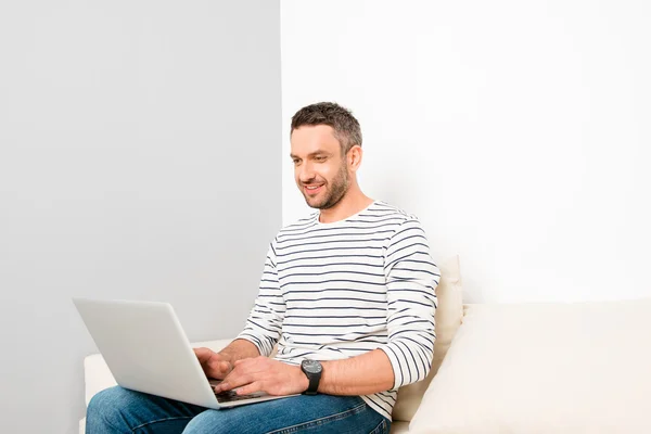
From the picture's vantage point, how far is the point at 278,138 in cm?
259

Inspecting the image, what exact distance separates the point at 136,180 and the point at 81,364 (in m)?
0.65

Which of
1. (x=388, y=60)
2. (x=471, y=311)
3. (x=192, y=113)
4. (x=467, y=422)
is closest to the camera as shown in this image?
(x=467, y=422)

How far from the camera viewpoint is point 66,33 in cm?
213

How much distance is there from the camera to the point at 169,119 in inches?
91.1

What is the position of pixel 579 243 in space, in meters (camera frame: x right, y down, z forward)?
(0.57, 0.06, 1.41)

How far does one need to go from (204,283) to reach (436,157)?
3.41ft

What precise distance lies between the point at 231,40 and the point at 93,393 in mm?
1408

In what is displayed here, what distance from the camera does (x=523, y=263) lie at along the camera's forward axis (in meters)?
1.54

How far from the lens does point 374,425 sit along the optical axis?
1.32 meters

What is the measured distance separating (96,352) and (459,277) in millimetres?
1317

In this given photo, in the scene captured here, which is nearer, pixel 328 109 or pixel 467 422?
pixel 467 422

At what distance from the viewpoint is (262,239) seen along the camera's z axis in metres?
2.53

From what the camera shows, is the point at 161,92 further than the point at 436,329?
Yes

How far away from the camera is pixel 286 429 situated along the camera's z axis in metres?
1.15

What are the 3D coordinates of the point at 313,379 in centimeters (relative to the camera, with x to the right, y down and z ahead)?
(-2, 32, 124)

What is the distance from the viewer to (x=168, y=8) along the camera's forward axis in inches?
92.0

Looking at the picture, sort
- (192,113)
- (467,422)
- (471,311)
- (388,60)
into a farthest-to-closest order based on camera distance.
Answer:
1. (192,113)
2. (388,60)
3. (471,311)
4. (467,422)

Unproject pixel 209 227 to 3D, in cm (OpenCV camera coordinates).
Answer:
(-44, 4, 238)

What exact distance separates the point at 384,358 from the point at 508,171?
615mm

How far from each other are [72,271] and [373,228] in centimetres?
113

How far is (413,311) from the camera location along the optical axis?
4.36 ft

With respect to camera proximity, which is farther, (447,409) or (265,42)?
(265,42)
